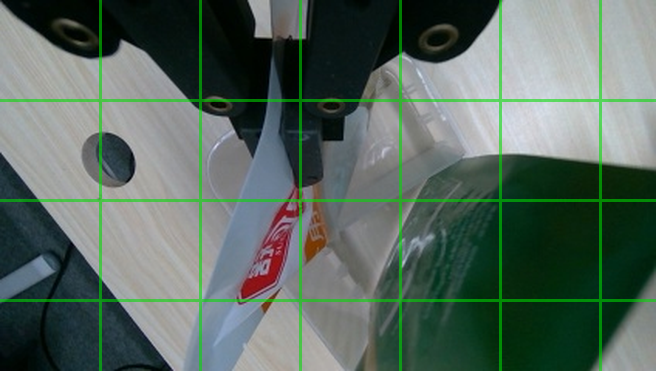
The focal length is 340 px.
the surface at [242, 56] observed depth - 0.070 m
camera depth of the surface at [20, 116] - 0.290 m
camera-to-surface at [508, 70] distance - 0.252 m
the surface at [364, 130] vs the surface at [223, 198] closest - The surface at [223, 198]
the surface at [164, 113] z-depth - 0.281 m
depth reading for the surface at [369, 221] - 0.292 m
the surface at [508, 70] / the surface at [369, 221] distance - 0.161 m
